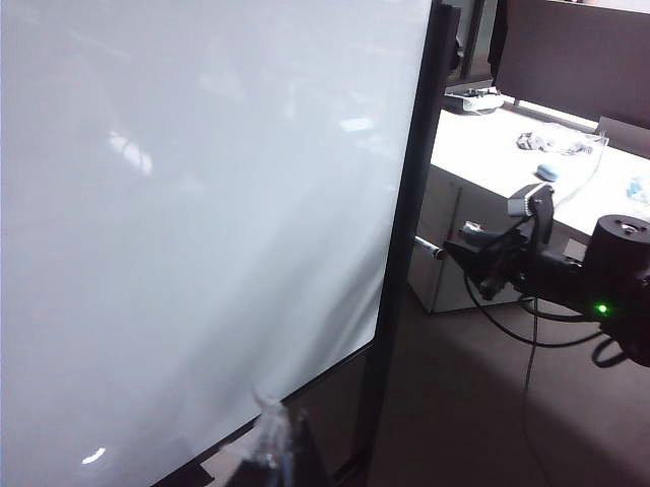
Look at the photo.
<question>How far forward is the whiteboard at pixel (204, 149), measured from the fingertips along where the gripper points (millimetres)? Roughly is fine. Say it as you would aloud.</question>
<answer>two hundred ninety-eight millimetres</answer>
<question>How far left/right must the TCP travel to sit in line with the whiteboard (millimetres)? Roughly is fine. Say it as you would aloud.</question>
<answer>ninety-eight millimetres left</answer>
